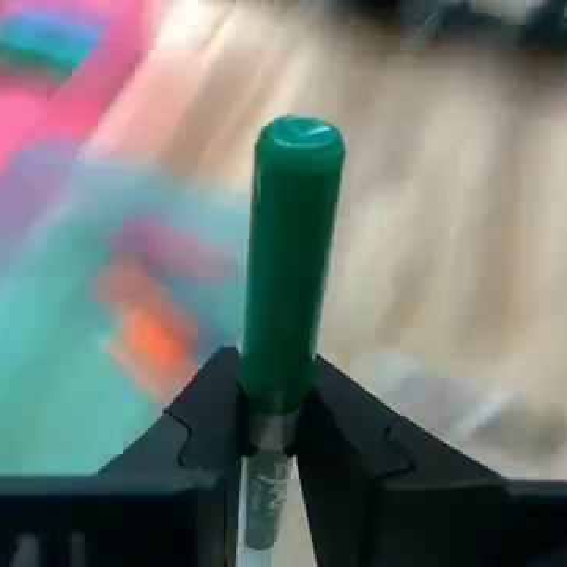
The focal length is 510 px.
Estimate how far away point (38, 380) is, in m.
0.328
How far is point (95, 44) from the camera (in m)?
0.465
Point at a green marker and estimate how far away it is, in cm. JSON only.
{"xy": [298, 147], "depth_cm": 6.2}
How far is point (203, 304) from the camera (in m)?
0.357
